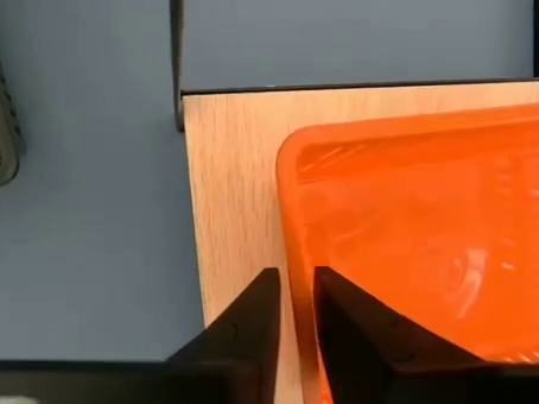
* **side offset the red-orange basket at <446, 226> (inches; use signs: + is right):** 2.8
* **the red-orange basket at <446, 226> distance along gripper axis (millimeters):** 57
